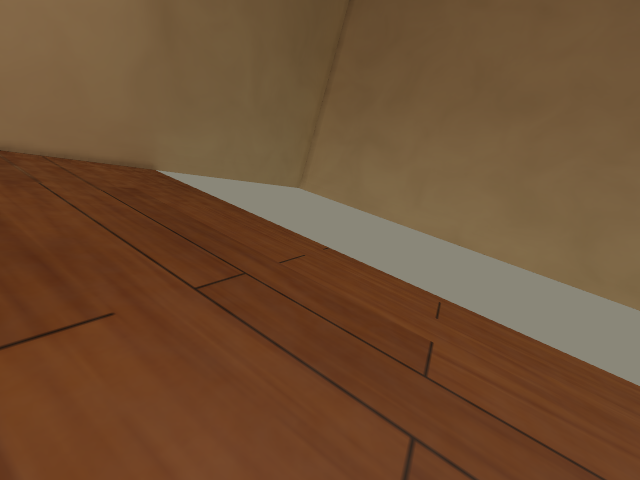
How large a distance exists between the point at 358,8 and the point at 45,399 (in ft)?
9.726

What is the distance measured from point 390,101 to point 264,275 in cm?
213.5

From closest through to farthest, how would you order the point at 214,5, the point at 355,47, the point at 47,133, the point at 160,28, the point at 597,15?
1. the point at 47,133
2. the point at 160,28
3. the point at 214,5
4. the point at 597,15
5. the point at 355,47

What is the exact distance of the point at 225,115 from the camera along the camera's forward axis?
1.660 meters

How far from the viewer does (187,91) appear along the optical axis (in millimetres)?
1410

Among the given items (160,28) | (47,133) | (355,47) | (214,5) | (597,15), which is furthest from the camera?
(355,47)

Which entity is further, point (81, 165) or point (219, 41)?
point (219, 41)

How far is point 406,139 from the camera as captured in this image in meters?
2.171

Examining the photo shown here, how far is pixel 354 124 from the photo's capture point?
235.9cm

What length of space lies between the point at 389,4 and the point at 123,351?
283.4cm

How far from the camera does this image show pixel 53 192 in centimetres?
71.9

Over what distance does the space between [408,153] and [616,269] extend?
155.0 centimetres

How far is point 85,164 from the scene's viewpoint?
1104mm

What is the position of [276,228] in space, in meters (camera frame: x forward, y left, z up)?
(1.023, 0.169, 0.045)

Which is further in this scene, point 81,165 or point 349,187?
point 349,187

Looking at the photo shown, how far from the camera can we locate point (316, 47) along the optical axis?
2.136 meters

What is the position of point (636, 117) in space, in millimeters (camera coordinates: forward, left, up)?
(1567, -1884, 729)

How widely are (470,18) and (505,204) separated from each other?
1357mm

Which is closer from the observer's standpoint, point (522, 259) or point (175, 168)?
point (175, 168)

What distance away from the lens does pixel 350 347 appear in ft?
1.480

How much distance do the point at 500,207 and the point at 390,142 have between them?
38.64 inches

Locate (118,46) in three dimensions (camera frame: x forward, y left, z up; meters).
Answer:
(1.105, 0.846, 0.813)

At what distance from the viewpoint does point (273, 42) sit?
5.781 feet
